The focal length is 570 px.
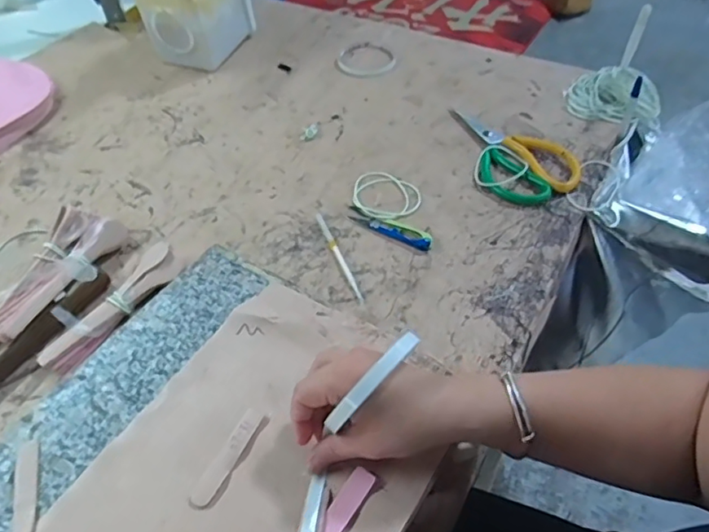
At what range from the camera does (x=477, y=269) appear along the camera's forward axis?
55.5cm

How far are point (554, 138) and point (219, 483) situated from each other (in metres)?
0.531

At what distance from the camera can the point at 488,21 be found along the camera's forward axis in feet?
7.108

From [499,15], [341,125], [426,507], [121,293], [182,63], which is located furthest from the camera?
[499,15]

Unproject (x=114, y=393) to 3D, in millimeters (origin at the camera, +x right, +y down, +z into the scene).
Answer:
(-199, 105, 469)

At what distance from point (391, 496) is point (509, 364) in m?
0.158

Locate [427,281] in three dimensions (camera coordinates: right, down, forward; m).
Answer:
(0.070, 0.015, 0.549)

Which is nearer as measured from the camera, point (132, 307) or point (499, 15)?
point (132, 307)

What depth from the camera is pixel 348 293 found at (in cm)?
54.5

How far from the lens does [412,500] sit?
398mm

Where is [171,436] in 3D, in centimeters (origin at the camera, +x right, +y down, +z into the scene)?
(-14.2, 13.2, 44.2)

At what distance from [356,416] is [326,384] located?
0.030 m

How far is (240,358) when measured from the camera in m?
0.482

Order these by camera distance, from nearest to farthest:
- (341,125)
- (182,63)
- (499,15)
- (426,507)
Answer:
(426,507) → (341,125) → (182,63) → (499,15)

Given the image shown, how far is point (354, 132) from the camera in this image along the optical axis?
0.703 metres

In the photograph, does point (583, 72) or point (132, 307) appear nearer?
point (132, 307)

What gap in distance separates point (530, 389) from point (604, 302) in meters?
0.322

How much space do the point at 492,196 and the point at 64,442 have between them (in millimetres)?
465

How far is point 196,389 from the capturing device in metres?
0.466

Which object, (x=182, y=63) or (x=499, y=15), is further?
(x=499, y=15)

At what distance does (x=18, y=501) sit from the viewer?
1.359ft

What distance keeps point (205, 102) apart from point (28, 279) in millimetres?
337

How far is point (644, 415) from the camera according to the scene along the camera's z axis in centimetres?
37.9
